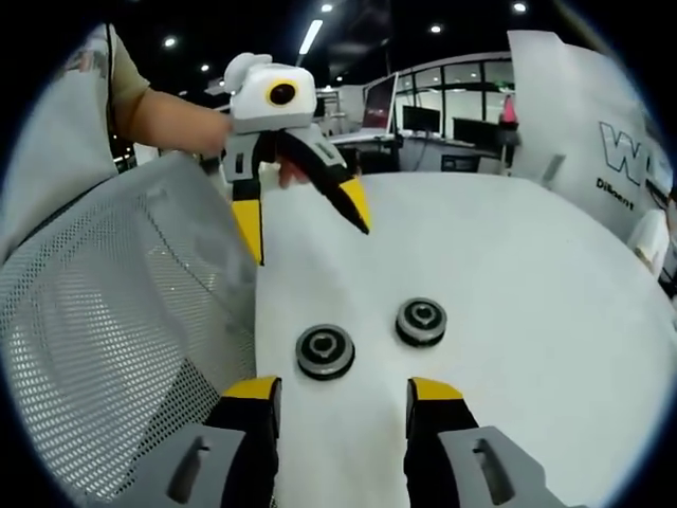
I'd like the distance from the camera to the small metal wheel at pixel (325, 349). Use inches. 5.9
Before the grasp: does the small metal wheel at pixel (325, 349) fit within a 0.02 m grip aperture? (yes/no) no
